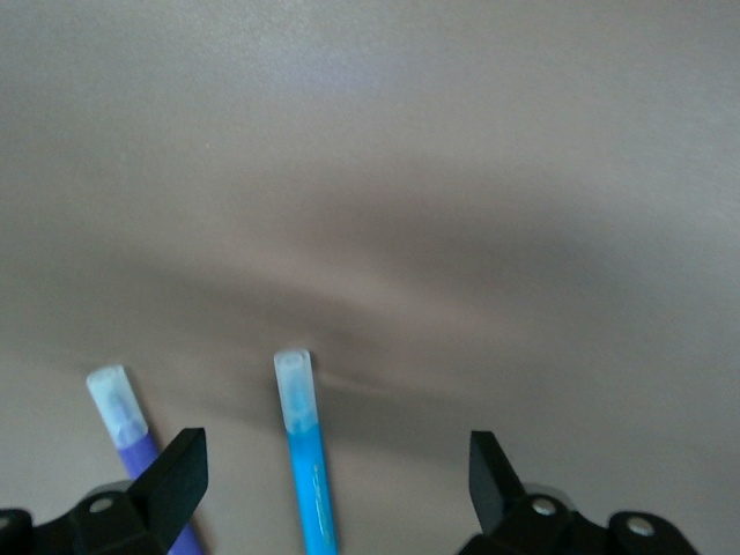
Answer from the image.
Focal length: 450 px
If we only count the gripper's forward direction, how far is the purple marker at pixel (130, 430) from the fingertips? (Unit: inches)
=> about 1.5 in
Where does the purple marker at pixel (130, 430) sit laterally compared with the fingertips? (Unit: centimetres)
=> left: 9.9 cm
